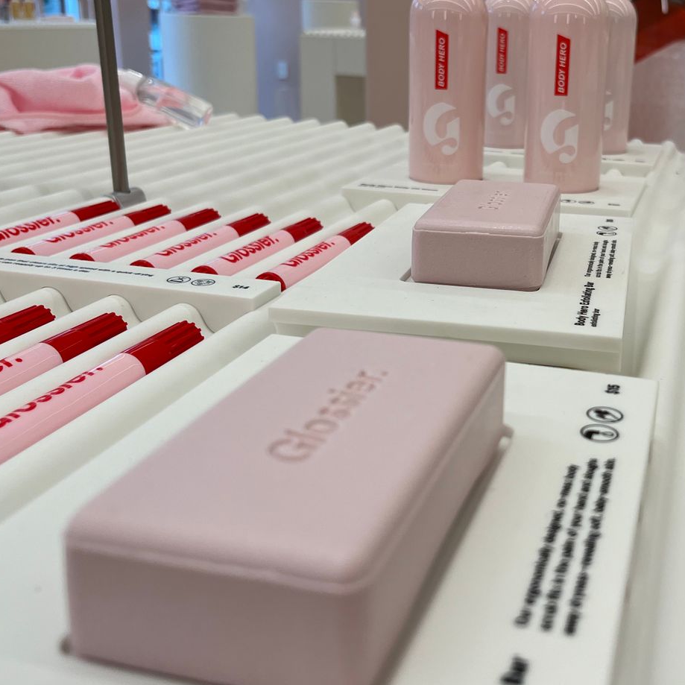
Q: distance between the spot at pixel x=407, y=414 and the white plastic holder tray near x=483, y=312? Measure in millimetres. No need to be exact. 163 mm.
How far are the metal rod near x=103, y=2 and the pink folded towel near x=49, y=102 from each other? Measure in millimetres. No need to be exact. 386 mm.
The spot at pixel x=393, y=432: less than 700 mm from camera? Yes.
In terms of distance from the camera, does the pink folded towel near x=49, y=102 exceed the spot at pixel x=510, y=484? Yes.
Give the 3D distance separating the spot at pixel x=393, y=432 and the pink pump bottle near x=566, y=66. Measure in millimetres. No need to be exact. 475 mm.
